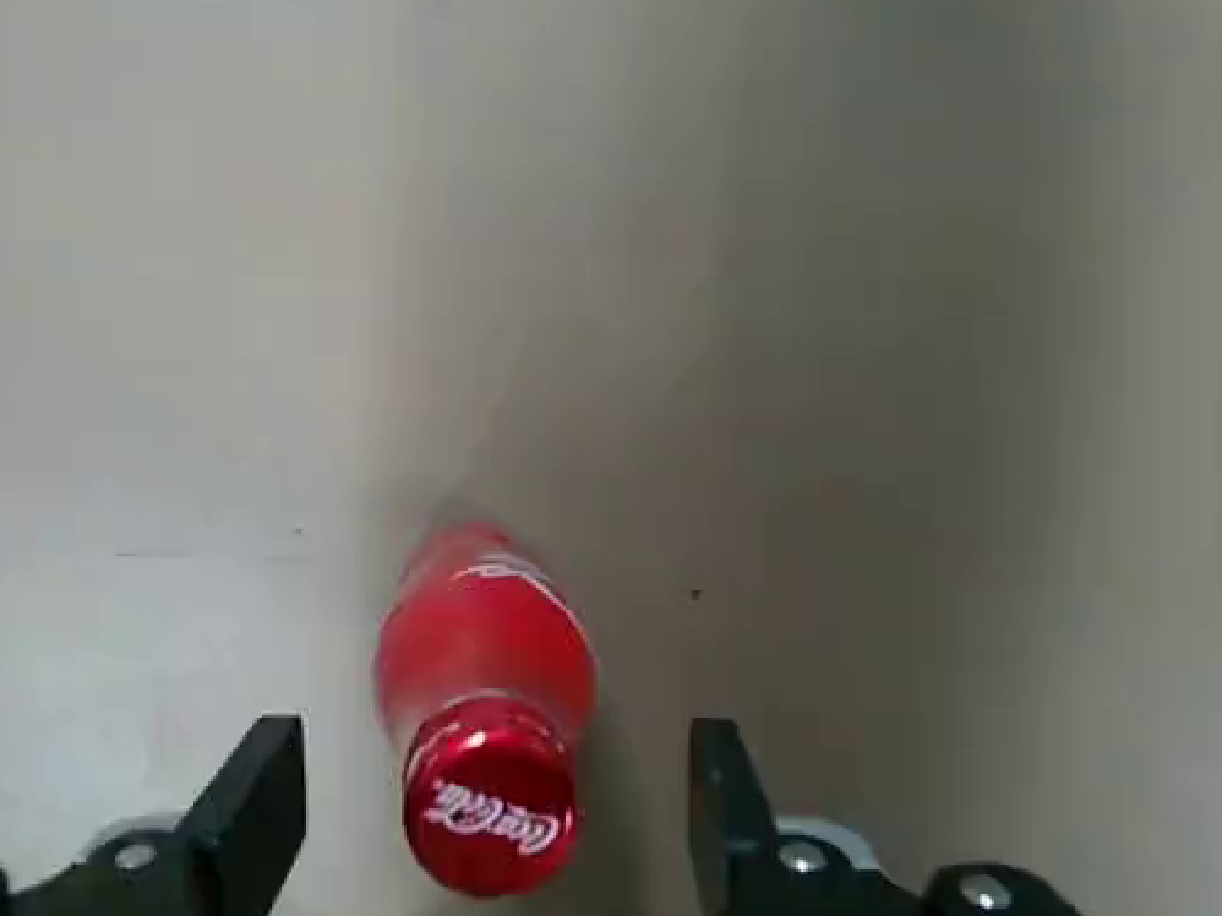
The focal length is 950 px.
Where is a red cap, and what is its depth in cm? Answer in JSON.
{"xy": [488, 770], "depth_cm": 14.5}
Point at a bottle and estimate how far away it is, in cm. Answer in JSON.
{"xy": [483, 667], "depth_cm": 17.3}
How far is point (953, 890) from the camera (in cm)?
9.7
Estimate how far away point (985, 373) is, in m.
0.343
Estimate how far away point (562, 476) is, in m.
0.331
